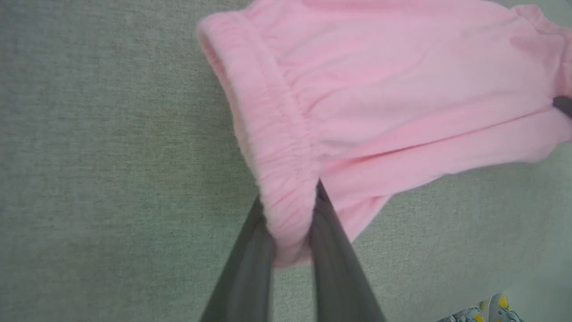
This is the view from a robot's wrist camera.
<question>In terms of depth, which comes first from the camera: the worktop near (89, 178) or the garment near (380, 81)?
(1) the garment (2) the worktop</question>
<answer>2</answer>
<question>what is distance between the worktop near (89, 178) and the garment near (380, 81)
(1) 7.1 inches (2) 15.4 inches</question>
<answer>1</answer>
<question>Does point (211, 191) appear deeper in the image than point (498, 286)?
(1) No (2) Yes</question>
<answer>1</answer>
<question>Depth of point (468, 189) from the viewer?
(1) 7.5 inches (2) 32.0 inches (3) 15.5 inches</question>
<answer>1</answer>
<question>ok so point (503, 82) and point (303, 59), which one is further away from the camera in this shot
(1) point (303, 59) (2) point (503, 82)</question>
<answer>2</answer>
<question>please estimate depth for point (105, 155)
(1) 4.3 inches (2) 2.4 inches</question>
<answer>1</answer>
